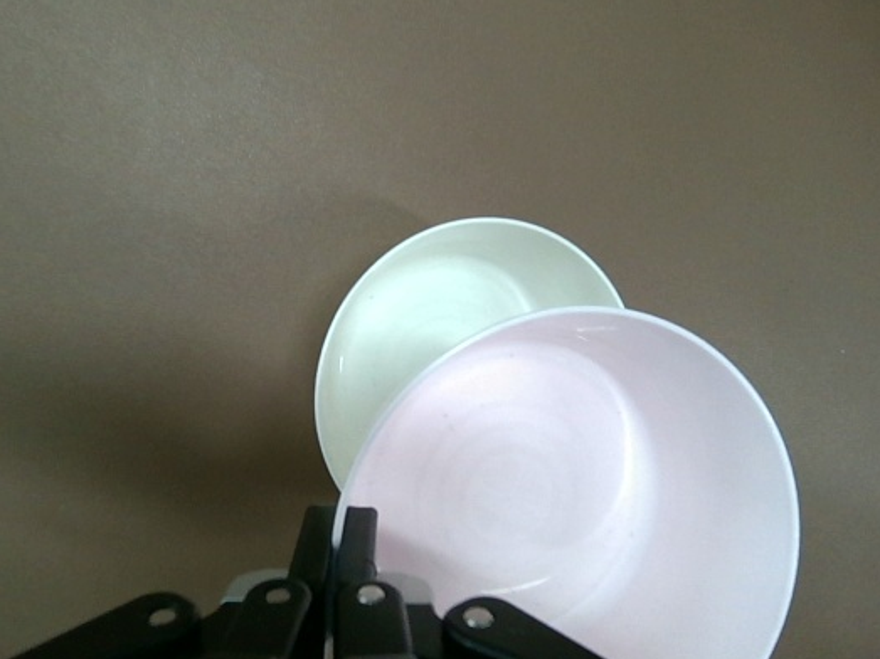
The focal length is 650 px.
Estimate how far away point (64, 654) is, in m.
0.099
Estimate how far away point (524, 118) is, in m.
0.267
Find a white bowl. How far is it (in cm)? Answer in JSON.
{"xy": [583, 468], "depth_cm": 18.5}
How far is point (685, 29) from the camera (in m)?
0.283
